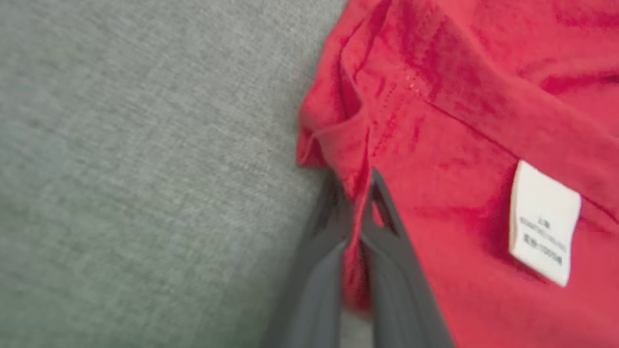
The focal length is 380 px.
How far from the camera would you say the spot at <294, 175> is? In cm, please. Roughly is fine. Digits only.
10
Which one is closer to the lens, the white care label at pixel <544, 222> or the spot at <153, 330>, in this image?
spot at <153, 330>
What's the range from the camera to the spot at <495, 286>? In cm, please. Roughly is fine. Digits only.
10
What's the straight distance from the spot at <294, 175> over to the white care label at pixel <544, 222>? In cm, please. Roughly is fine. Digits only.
8
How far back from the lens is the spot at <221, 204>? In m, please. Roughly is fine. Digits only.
0.09
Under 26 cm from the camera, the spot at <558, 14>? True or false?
true
